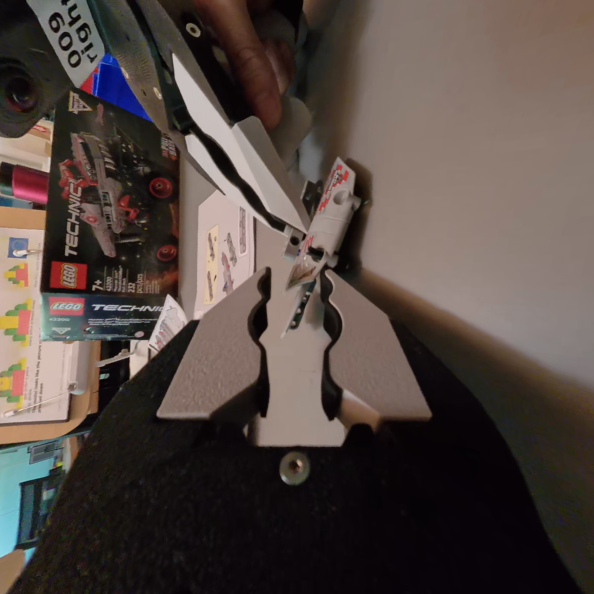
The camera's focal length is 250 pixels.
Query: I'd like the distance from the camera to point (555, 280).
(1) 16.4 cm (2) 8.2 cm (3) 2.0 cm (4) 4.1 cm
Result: 2
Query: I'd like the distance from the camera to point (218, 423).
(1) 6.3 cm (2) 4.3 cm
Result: 1
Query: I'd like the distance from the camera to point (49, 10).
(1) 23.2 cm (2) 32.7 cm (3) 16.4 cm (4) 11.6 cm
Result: 4
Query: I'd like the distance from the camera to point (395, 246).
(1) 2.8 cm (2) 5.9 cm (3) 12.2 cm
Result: 3
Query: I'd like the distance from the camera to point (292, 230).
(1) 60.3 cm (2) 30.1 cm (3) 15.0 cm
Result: 3
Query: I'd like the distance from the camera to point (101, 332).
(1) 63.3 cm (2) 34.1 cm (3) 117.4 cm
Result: 2
